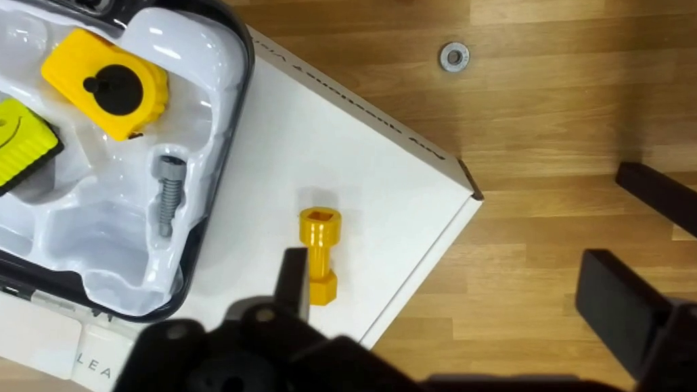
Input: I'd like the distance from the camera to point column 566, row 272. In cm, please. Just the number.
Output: 47.7
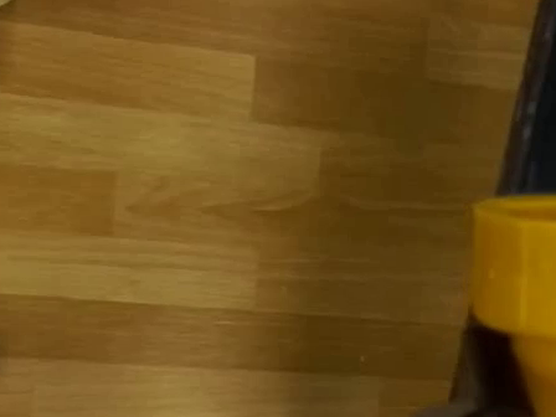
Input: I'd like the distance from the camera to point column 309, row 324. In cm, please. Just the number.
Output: 40.0
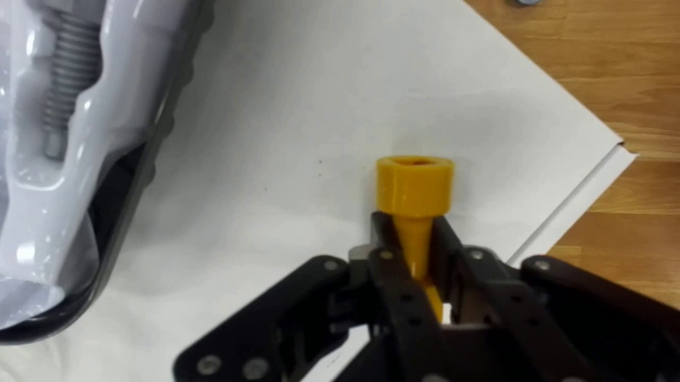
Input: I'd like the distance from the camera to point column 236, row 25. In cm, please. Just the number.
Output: 15.2
